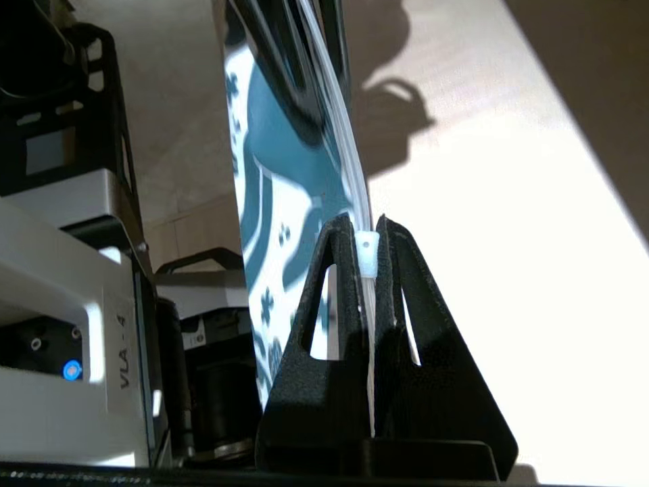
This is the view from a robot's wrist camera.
Q: Depth-wise, how much farther is the point at <49, 373> than the point at <583, 272>?
A. 93 millimetres
B. 163 millimetres
A: B
Q: Depth-wise, how much farther is the point at <224, 424> than the point at <49, 216>?
A. 258 millimetres
B. 362 millimetres
A: B
Q: Depth-wise, how much farther is the point at <95, 446> than the point at <613, 302>?
A. 35 millimetres
B. 74 millimetres
C. 16 millimetres
A: B
Q: I'd like the distance from the camera to the point at <633, 110>.
A. 354 millimetres
B. 248 millimetres
C. 505 millimetres
D. 721 millimetres
A: B
Q: Based on this photo, what's the distance between the point at <49, 373> and the point at <49, 216>?
A. 145 millimetres
B. 31 millimetres
C. 67 millimetres
D. 314 millimetres
A: A
Q: How far off is the point at <613, 302> from the point at <583, 272>? Roughly is fine.
A: 20 millimetres.
Q: Determine the distance from the point at <633, 110> to the point at <95, 446>.
A. 393 millimetres
B. 616 millimetres
C. 251 millimetres
D. 964 millimetres
A: A
